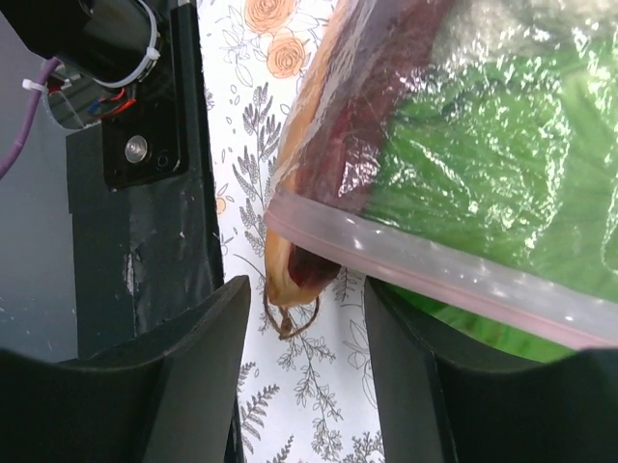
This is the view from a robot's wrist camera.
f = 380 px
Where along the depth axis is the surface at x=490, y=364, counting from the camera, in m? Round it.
I'd say 0.07 metres.
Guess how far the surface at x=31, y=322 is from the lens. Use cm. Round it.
Its depth is about 30 centimetres.
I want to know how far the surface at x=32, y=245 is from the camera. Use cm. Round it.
About 31 centimetres from the camera.
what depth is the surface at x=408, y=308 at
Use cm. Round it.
Maybe 11 centimetres.
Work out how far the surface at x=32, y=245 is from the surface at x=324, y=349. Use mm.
Best guess: 258 millimetres.
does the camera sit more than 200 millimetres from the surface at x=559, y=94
no
